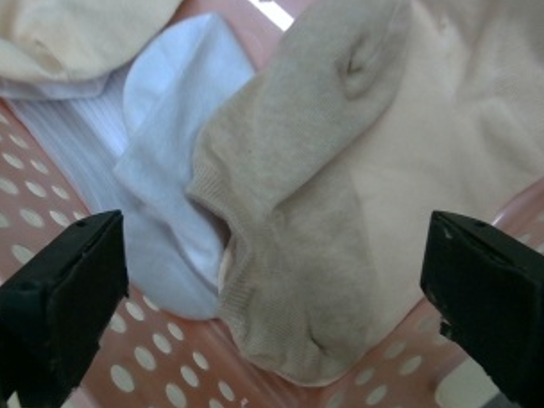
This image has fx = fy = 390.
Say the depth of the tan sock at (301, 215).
0.160 metres
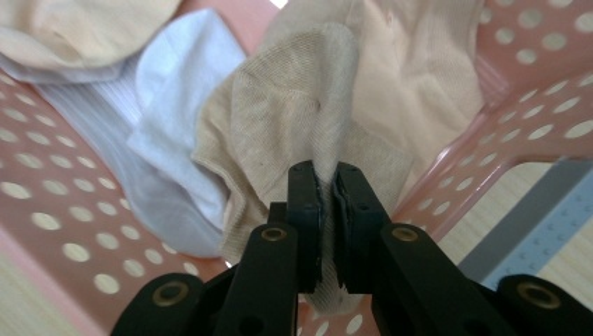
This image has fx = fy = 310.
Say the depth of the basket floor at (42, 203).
0.108 metres
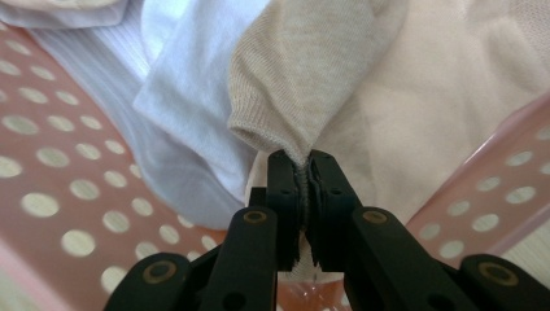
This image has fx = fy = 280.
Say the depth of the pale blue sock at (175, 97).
0.105 metres
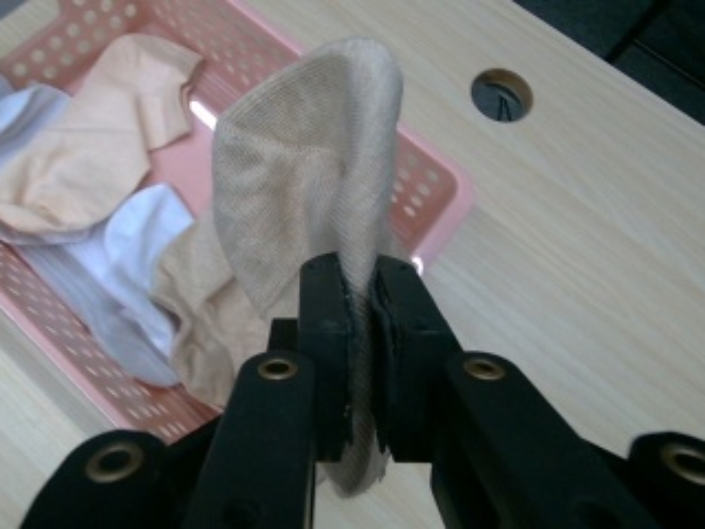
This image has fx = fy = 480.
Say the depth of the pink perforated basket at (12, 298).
0.218 metres
